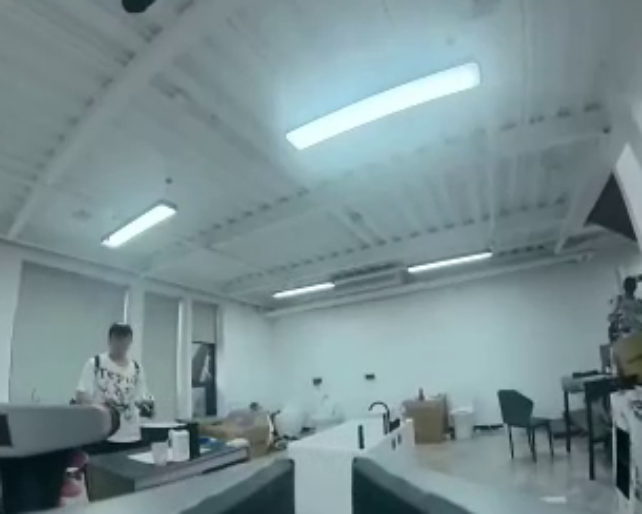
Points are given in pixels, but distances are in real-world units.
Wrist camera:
Measure the straight-line distance from the point at (70, 196) to the point at (337, 234). Roughly is fine.
2.9 metres
The point at (325, 148) closer than the point at (129, 300)?
yep
What's the camera depth reading for the point at (87, 156)? Roughly is fine.
2.2 metres
If I'm looking through this camera, how far away is the point at (283, 102)? Roughly is fine.
2.0 metres
